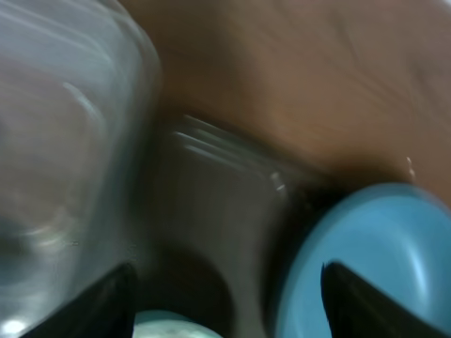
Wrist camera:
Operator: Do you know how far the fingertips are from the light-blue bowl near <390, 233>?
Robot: About 0.239 metres from the light-blue bowl near <390, 233>.
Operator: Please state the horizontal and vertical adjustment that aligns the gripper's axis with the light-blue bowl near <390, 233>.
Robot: Go 0.148 metres right and 0.104 metres down.
